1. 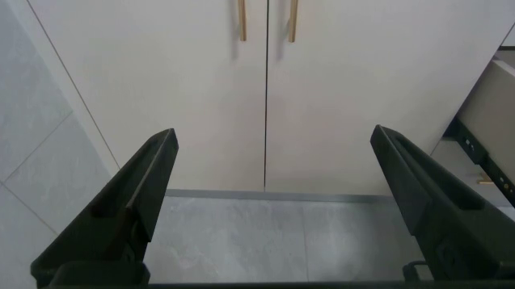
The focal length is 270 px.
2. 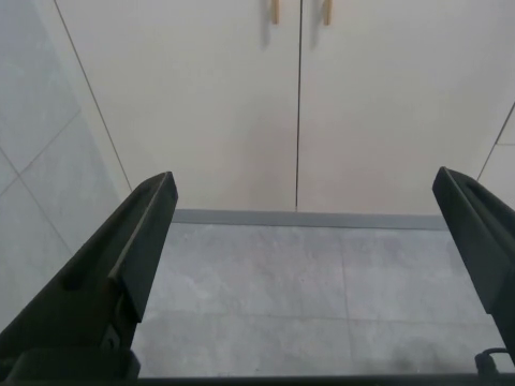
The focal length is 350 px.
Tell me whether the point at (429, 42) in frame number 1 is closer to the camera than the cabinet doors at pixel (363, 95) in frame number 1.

yep

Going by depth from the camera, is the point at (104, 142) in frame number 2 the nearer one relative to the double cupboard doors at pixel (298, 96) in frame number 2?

nope

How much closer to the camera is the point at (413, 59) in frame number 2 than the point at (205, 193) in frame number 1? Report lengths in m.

0.32 metres

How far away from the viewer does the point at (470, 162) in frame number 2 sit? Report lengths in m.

0.75 metres

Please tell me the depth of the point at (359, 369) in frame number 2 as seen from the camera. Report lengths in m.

0.73 metres

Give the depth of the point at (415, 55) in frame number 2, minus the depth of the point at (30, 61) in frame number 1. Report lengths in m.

0.12 metres

